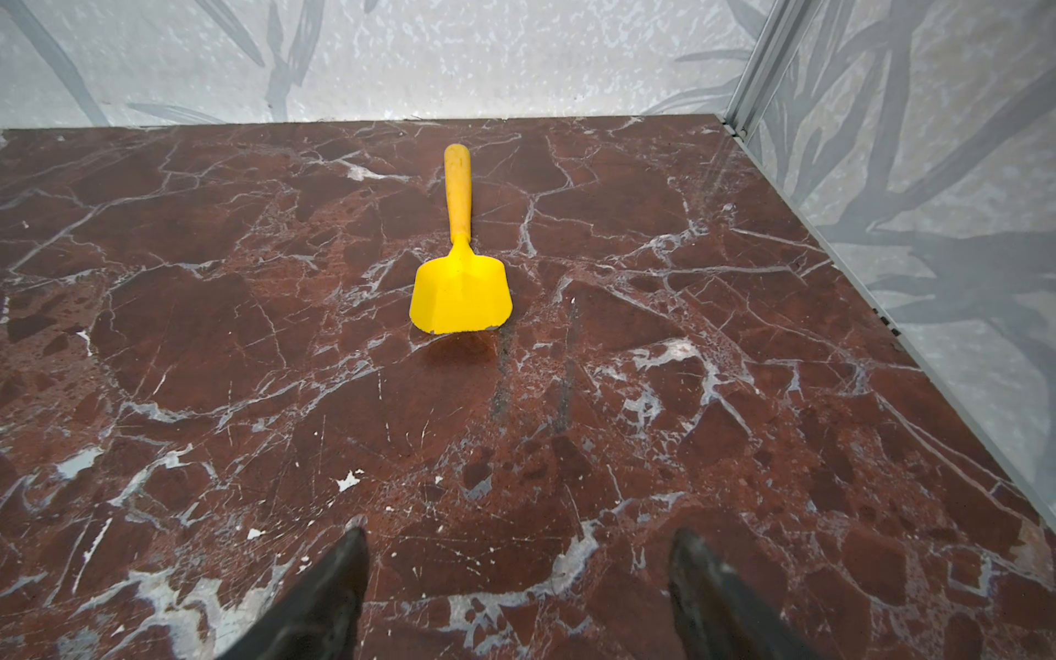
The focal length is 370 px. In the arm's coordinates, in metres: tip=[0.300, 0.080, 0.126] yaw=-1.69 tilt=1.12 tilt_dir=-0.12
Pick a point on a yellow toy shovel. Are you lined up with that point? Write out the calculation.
Yellow toy shovel: pixel (460, 298)
Going straight down, the gripper lands at: (510, 591)
Gap right in the image ≈ -0.036 m
Gap up in the image ≈ 0.170 m
Image right, in the arm's axes = (cos(yaw), sin(yaw)) = (cos(-1.69), sin(-1.69)) = (-0.119, -0.993)
Image up, in the arm's axes = (-sin(yaw), cos(yaw)) = (0.993, -0.119)
Move = gap right · image right + gap up · image up = -0.036 · (-0.119, -0.993) + 0.170 · (0.993, -0.119) = (0.173, 0.016) m
Target = tip + move = (0.300, 0.080) + (0.173, 0.016) = (0.473, 0.096) m
Length of the move = √(0.173² + 0.016²) = 0.174 m
Lined up (within 0.02 m)? 0.174 ≥ 0.02, so no
